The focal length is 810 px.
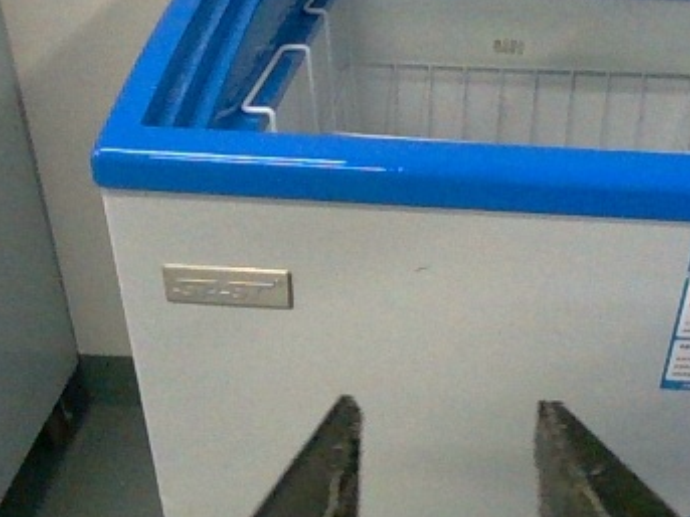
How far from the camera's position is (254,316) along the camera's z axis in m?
0.42

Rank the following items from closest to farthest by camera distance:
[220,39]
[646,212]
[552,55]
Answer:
[646,212]
[220,39]
[552,55]

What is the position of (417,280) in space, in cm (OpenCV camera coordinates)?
(3.6, 1.1, 39.7)

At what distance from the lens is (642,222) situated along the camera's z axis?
0.36m

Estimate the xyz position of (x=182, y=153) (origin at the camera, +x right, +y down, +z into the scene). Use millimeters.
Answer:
(-75, -49, 376)

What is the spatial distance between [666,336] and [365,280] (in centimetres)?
15.3

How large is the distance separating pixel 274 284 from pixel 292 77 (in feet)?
0.72

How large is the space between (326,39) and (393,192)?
0.37 meters

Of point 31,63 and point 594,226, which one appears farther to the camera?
point 31,63

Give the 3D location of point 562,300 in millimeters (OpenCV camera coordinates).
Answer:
(107, 21, 390)

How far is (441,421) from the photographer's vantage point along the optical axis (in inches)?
17.42

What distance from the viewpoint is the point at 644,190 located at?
1.143 ft

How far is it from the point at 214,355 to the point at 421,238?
5.38 inches

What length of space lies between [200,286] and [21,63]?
0.68 metres

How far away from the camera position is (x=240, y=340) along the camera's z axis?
17.05 inches

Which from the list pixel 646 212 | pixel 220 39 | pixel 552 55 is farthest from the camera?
pixel 552 55

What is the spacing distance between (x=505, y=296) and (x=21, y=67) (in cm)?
78.6

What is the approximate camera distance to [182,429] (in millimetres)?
473

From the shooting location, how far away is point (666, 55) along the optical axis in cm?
84.0

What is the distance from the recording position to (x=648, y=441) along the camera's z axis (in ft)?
1.42

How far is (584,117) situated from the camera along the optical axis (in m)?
0.90

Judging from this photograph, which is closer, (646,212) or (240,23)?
(646,212)
